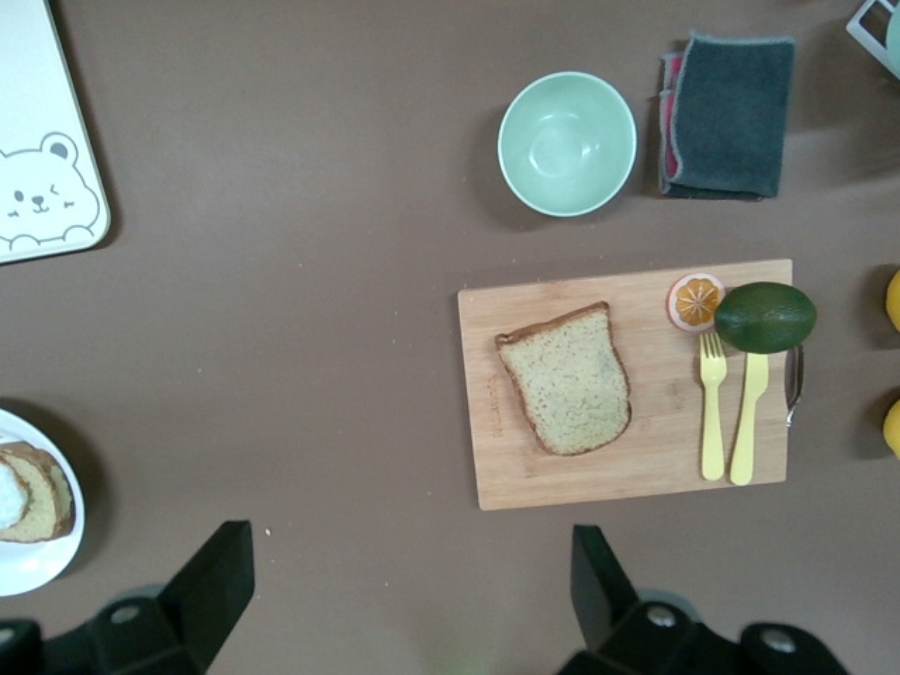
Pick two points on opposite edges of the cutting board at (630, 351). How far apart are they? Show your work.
Actual span ~ 23.5 cm
Edge pixels: (623, 275), (645, 493)
Apparent span = sqrt((645 - 623)**2 + (493 - 275)**2) = 219 px
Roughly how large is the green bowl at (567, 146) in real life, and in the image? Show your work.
Actual span ~ 11.9 cm
Edge pixels: (567, 72), (567, 215)
Apparent span = 215 - 72 = 143 px
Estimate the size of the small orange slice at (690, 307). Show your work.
Actual span ~ 5.8 cm
Edge pixels: (683, 329), (704, 272)
Apparent span = sqrt((704 - 683)**2 + (329 - 272)**2) = 61 px
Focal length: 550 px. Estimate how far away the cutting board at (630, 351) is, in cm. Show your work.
Depth = focal length * actual span / apparent span = 550 * 23.5 / 219 = 59.0 cm
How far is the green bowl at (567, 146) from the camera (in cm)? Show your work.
Depth = focal length * actual span / apparent span = 550 * 11.9 / 143 = 45.8 cm
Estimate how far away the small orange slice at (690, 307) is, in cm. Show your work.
Depth = focal length * actual span / apparent span = 550 * 5.8 / 61 = 52.3 cm
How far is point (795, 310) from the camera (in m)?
0.476
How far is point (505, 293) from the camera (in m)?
0.536
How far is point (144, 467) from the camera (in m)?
0.593
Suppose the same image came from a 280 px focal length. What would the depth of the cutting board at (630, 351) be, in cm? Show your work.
Depth = focal length * actual span / apparent span = 280 * 23.5 / 219 = 30.0 cm
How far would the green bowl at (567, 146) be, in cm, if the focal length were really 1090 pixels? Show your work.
Depth = focal length * actual span / apparent span = 1090 * 11.9 / 143 = 90.7 cm
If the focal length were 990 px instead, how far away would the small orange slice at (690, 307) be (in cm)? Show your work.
Depth = focal length * actual span / apparent span = 990 * 5.8 / 61 = 94.1 cm
